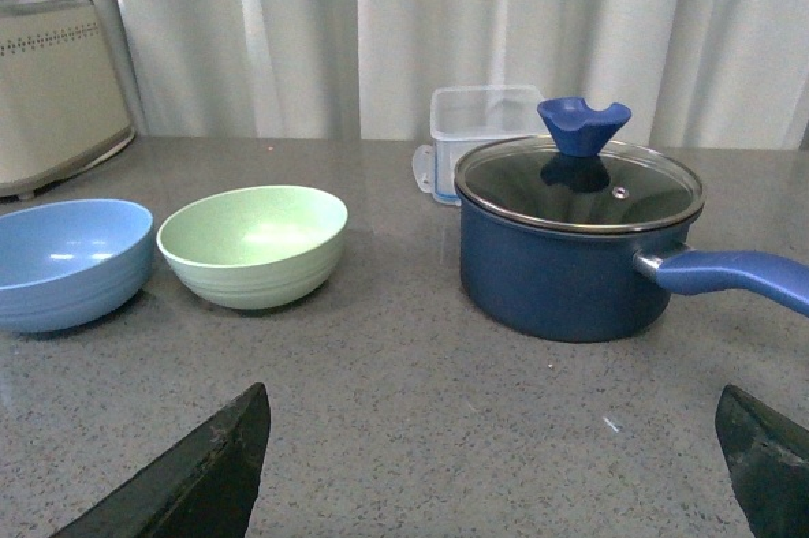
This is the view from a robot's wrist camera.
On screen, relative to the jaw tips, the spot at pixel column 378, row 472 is lower.
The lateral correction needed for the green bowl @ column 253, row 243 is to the left.
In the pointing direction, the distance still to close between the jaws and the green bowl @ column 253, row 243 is 33 centimetres.
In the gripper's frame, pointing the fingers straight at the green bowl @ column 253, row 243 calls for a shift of 16 centimetres to the left and 13 centimetres down.
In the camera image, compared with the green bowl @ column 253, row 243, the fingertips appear lower.
